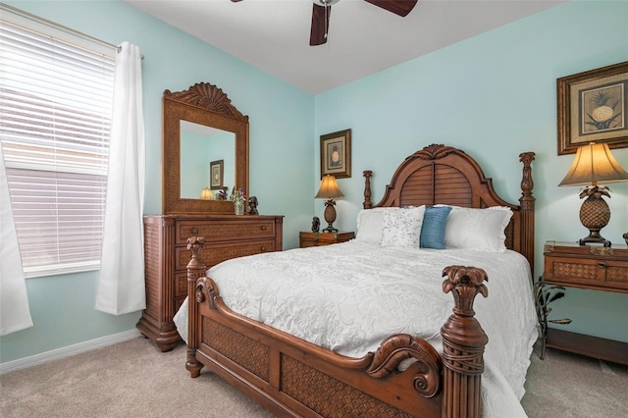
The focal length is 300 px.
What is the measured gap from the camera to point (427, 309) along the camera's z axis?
40.1 inches

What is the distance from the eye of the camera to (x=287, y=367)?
134 centimetres

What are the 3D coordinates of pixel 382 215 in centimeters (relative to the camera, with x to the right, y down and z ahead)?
(67, 6, 292)

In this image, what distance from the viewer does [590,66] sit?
2369mm

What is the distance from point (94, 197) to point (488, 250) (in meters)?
3.12

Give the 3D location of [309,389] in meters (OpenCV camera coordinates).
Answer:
(-0.02, 0.75, 1.25)

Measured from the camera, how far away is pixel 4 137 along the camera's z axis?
196 cm

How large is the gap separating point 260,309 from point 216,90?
98.9 inches

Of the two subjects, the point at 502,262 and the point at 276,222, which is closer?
the point at 502,262

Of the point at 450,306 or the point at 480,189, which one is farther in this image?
the point at 480,189

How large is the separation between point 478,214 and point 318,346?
192 cm

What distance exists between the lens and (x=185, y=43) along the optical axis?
289 cm

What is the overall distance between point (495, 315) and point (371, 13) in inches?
99.1

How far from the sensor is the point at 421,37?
9.58 feet

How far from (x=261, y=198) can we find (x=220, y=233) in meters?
1.08

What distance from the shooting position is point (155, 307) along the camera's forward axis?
93.0 inches

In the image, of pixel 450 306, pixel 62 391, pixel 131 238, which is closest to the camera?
pixel 450 306

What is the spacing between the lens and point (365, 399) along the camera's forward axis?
41.9 inches

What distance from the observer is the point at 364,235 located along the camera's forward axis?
292 cm

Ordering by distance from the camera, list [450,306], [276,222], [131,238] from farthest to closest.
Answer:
[276,222] > [131,238] > [450,306]

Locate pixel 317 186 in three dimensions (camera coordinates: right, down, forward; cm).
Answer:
(5, -32, 430)

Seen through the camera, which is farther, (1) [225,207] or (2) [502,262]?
(1) [225,207]

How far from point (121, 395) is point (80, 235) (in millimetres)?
1269
